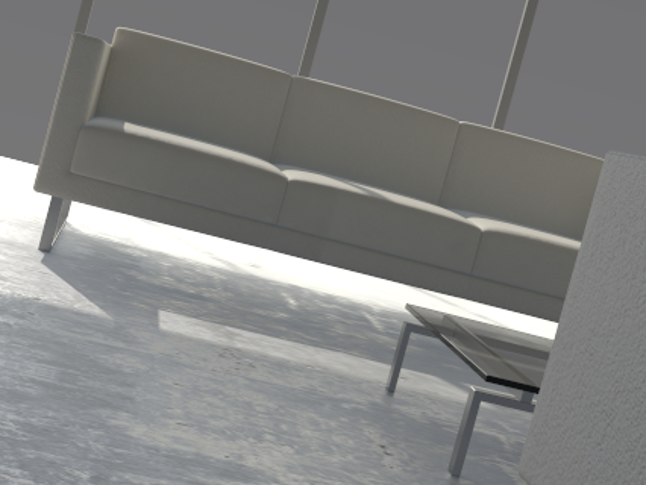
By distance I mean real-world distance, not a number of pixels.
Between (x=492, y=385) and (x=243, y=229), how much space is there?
81cm

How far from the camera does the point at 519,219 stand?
4.40 m

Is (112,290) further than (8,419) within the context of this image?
Yes

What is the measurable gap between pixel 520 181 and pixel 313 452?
2309 mm

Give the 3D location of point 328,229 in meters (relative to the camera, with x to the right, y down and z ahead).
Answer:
(0.02, -0.04, 3.71)

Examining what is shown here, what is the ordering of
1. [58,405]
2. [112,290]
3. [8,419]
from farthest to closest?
1. [112,290]
2. [58,405]
3. [8,419]

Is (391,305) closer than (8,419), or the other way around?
(8,419)

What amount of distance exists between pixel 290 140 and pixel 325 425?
6.33ft

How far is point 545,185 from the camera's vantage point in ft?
14.4

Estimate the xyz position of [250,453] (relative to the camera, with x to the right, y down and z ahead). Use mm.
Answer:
(-113, 332, 2123)

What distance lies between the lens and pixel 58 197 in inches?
143

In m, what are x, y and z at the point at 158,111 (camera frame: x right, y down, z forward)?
(-0.51, -0.41, 4.21)

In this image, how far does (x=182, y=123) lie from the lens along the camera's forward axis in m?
4.22

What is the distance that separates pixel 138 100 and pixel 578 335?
2.75 metres

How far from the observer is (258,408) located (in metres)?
2.45

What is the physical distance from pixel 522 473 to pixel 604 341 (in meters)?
0.25

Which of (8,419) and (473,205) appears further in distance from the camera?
(473,205)

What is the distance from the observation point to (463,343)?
2.60m

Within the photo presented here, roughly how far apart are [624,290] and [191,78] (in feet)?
9.27

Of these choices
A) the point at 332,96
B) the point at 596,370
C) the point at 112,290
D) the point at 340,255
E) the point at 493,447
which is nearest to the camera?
the point at 596,370

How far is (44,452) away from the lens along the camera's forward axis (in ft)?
6.06

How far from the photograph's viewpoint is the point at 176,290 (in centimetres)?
358

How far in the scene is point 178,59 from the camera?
419 cm
